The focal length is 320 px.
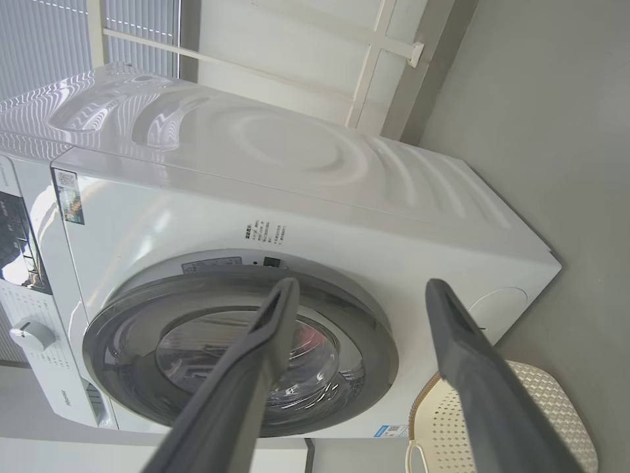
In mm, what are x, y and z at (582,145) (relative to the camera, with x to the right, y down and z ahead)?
(453, -157, 502)

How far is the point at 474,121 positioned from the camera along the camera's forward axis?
2.779 feet

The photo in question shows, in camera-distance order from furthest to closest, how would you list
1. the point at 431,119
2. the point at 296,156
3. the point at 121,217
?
1. the point at 431,119
2. the point at 296,156
3. the point at 121,217

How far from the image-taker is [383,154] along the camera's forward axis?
2.264 feet

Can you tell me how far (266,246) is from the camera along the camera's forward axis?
42.1 centimetres

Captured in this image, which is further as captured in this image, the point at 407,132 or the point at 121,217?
the point at 407,132

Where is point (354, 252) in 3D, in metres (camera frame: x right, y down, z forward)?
(0.054, 0.022, 0.430)

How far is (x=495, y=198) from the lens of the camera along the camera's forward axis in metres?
0.649

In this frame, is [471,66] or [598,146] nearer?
[598,146]

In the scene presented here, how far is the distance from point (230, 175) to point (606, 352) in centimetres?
57.3

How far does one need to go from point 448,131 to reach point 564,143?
461 mm

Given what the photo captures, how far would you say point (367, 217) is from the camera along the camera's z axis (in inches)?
17.04

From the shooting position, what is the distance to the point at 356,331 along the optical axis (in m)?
0.467

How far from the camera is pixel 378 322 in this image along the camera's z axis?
0.460 metres

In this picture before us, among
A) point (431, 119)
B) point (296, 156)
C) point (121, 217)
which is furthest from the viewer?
point (431, 119)

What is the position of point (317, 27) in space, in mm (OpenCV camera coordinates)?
(11, -738, 1196)

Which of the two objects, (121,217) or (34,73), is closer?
(121,217)

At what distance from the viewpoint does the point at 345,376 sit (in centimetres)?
57.1

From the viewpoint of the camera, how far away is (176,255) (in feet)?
1.413

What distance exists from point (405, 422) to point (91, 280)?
70.2 centimetres

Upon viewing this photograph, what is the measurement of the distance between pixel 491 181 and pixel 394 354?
1.592ft

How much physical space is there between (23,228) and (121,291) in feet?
0.414

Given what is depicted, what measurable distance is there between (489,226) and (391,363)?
0.283 meters
